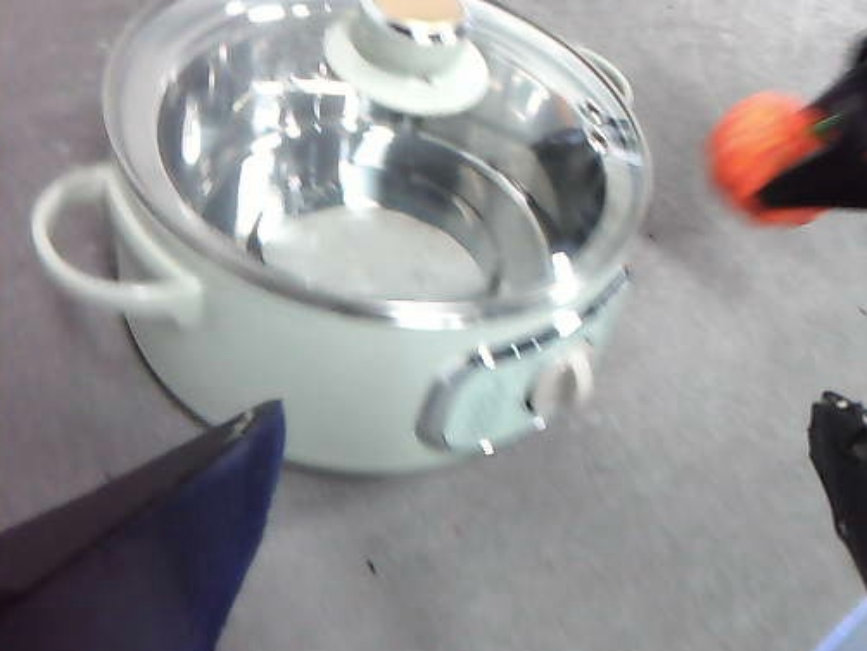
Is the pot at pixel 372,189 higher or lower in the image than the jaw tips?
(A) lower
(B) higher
B

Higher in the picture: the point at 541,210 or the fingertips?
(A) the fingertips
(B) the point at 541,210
B

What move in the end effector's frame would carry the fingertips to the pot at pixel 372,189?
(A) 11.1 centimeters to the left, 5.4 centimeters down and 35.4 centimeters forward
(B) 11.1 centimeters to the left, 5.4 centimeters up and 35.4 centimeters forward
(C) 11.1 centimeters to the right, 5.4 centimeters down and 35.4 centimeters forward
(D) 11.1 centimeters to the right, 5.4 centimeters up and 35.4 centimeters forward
A

